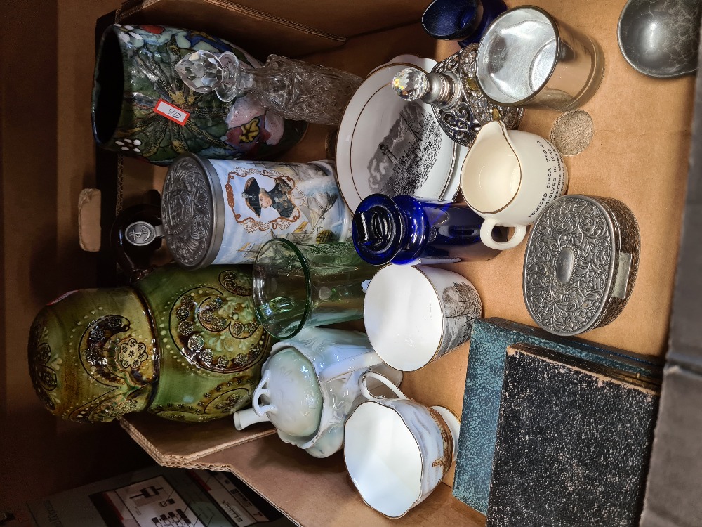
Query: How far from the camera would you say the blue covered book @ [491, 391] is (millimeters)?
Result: about 551 mm
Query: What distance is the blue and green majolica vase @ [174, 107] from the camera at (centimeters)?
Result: about 63.6 cm
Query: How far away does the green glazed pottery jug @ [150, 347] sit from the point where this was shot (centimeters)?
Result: about 63.4 cm
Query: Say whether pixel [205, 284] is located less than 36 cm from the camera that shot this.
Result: no
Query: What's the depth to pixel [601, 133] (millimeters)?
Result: about 501 mm
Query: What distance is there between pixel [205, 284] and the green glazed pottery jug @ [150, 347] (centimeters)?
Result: about 7.1 cm
